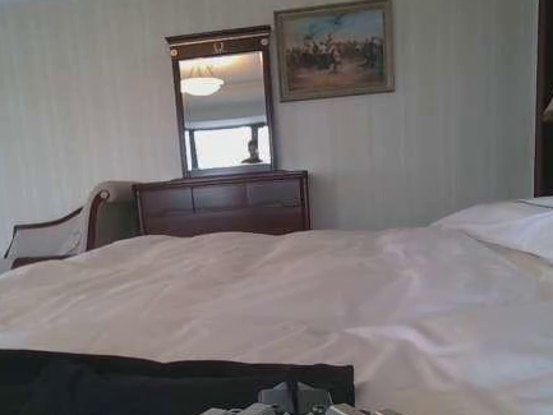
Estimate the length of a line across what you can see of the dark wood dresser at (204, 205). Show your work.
Actual span ≈ 114.9 cm
Opposite edges: (137, 209), (308, 201)
Span in pixels = √((308 - 137)² + (209 - 201)²) = 171 px
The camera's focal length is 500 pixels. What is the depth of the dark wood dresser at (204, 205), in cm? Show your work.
Distance = focal length × actual span / span in pixels = 500 × 114.9 / 171 = 336.0 cm
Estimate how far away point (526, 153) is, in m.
3.452
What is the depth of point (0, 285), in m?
0.939
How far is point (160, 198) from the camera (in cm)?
334.1
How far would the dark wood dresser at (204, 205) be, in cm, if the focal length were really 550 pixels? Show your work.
Distance = focal length × actual span / span in pixels = 550 × 114.9 / 171 = 369.6 cm
